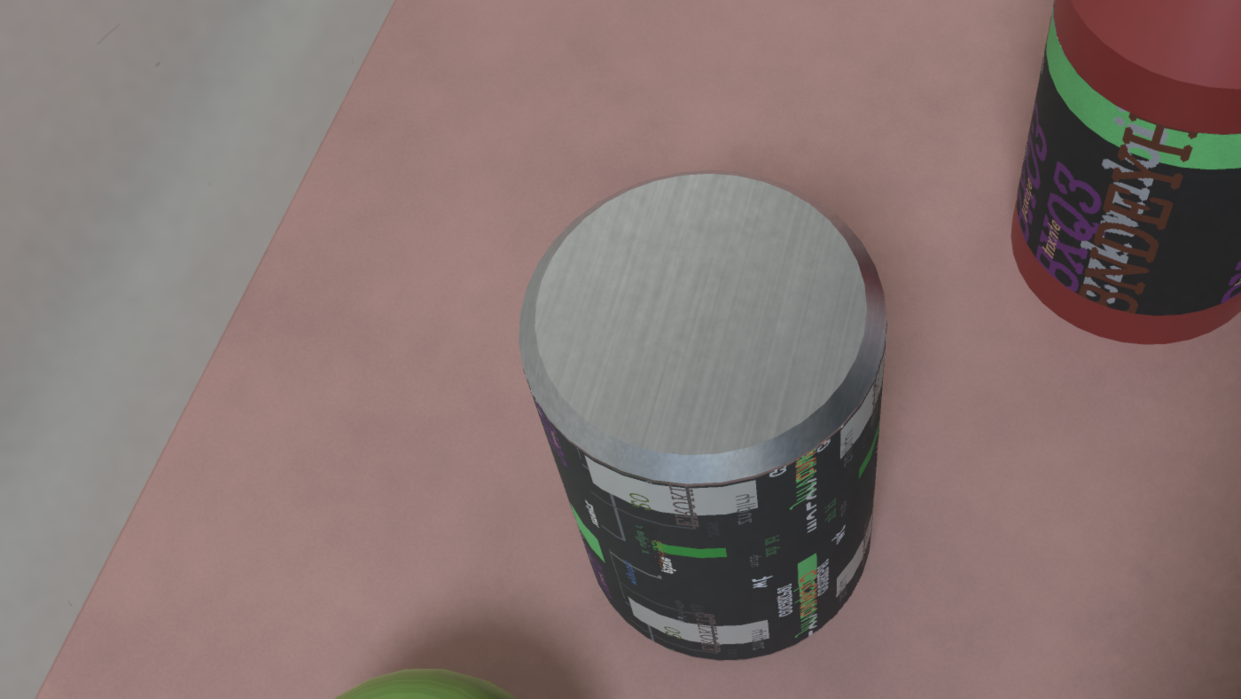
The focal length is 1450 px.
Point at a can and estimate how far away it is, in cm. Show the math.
Pixel: (713, 405)
Edge pixels: (534, 401), (878, 427)
Span in pixels = √((878 - 534)² + (427 - 401)²) = 345 px
Actual span ≈ 7.1 cm
Depth = focal length · actual span / span in pixels = 1450 · 7.1 / 345 = 29.8 cm
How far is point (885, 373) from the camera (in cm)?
40.1
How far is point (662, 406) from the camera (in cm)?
27.8
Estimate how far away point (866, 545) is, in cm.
35.7
